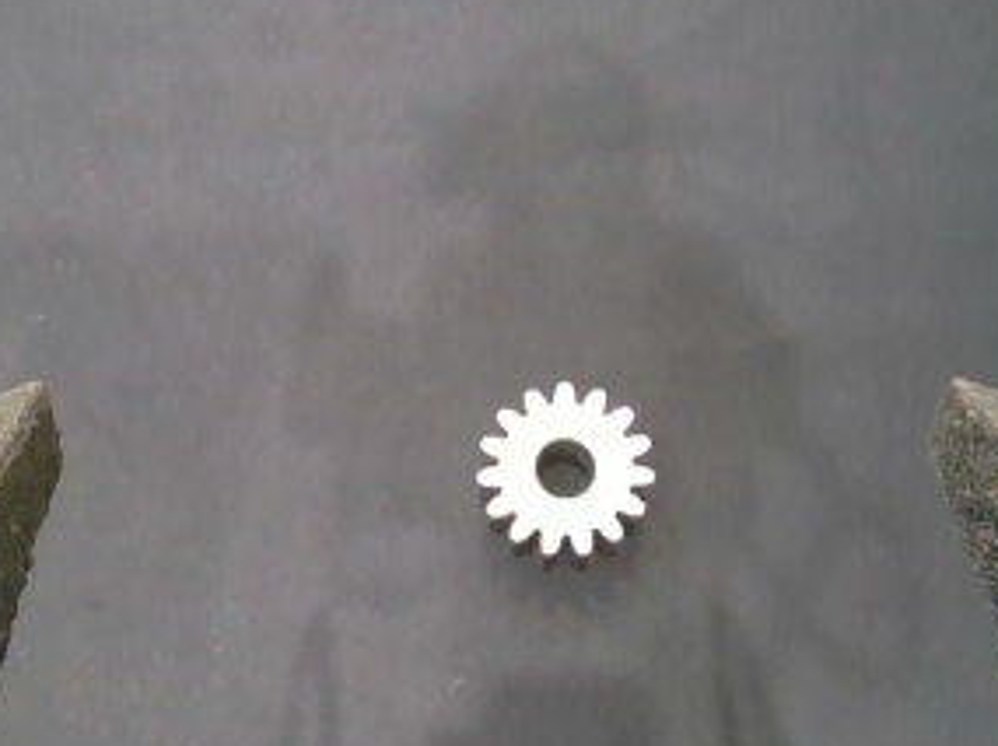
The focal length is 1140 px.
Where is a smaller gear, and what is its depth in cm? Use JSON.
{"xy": [565, 474], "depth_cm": 29.5}
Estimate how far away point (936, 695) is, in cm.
28.3
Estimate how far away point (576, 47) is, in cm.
32.3
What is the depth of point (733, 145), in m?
0.313
